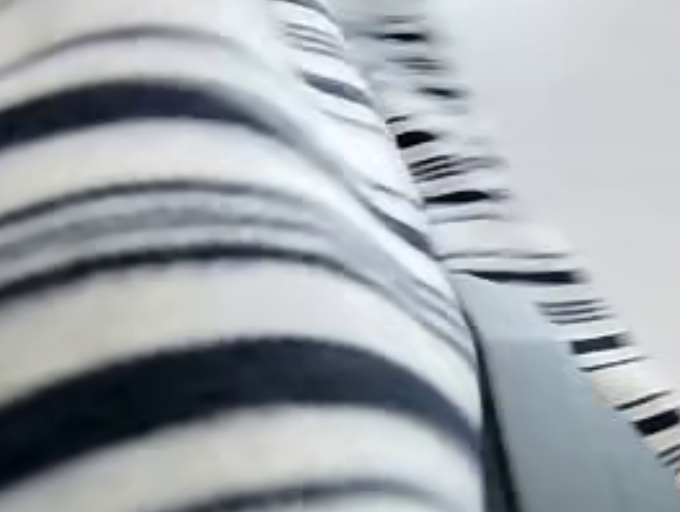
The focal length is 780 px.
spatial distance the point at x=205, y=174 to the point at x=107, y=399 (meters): 0.022
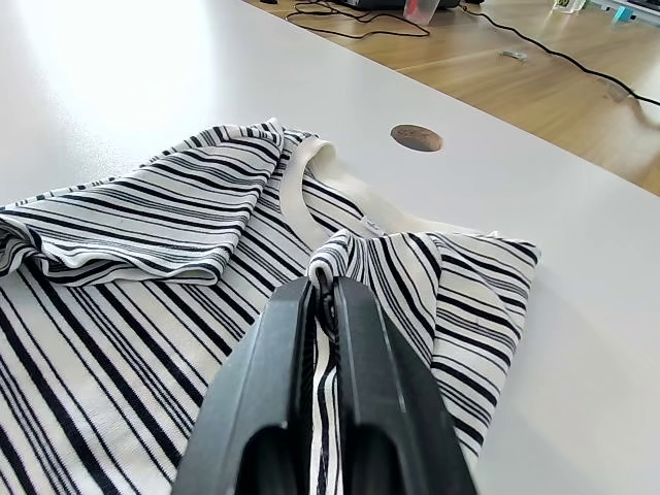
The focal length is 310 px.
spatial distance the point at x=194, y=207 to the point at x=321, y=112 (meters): 0.179
